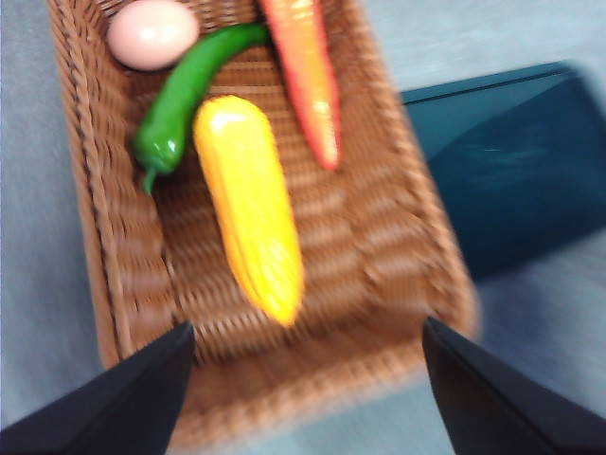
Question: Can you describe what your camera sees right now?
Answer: I'm looking down at a brown woven basket holding what look like toy foods: a yellow corn-like piece, a green pepper-like piece, an orange-red carrot-like piece and a pinkish egg-shaped one. A dark teal flat object lies to the right of the basket on a grey surface. The dark tips of my gripper show at the bottom of the view.

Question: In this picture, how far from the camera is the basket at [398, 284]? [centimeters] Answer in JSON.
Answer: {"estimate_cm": 27.9}

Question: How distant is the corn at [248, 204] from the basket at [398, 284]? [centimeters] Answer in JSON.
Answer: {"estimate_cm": 11.0}

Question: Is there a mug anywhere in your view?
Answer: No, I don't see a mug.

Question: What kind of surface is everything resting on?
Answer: Everything is resting on a plain grey surface.

